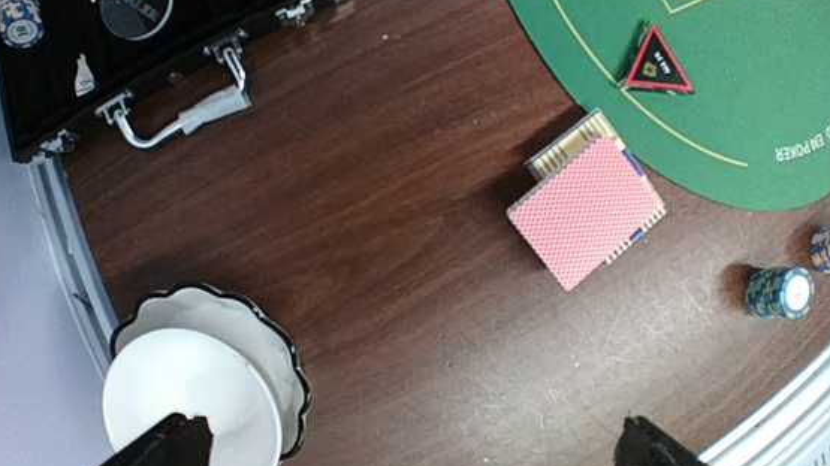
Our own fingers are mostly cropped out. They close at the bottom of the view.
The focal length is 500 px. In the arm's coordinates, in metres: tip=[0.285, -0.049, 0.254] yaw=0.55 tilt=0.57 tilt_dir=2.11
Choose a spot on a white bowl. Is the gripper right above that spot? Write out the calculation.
White bowl: pixel (171, 371)
Spot straight below the gripper: (405, 320)
Offset right in the image ≈ -0.137 m
Offset up in the image ≈ -0.029 m
Image right, in the arm's axes = (cos(yaw), sin(yaw)) = (cos(0.55), sin(0.55)) = (0.853, 0.523)
Image up, in the arm's axes = (-sin(yaw), cos(yaw)) = (-0.523, 0.853)
Move = offset right × image right + offset up × image up = -0.137 × (0.853, 0.523) + (-0.029) × (-0.523, 0.853) = (-0.102, -0.096) m
New position = tip + move = (0.285, -0.049) + (-0.102, -0.096) = (0.183, -0.145) m
Distance to move = √((-0.102)² + (-0.096)²) = 0.140 m
Lined up (within 0.02 m)? 0.140 ≥ 0.02, so no
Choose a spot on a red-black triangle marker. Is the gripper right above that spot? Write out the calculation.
Red-black triangle marker: pixel (655, 70)
Spot straight below the gripper: (405, 320)
Offset right in the image ≈ 0.192 m
Offset up in the image ≈ 0.181 m
Image right, in the arm's axes = (cos(yaw), sin(yaw)) = (cos(0.55), sin(0.55)) = (0.853, 0.523)
Image up, in the arm's axes = (-sin(yaw), cos(yaw)) = (-0.523, 0.853)
Move = offset right × image right + offset up × image up = 0.192 × (0.853, 0.523) + 0.181 × (-0.523, 0.853) = (0.069, 0.255) m
New position = tip + move = (0.285, -0.049) + (0.069, 0.255) = (0.354, 0.206) m
Distance to move = √(0.069² + 0.255²) = 0.264 m
Lined up (within 0.02 m)? 0.264 ≥ 0.02, so no
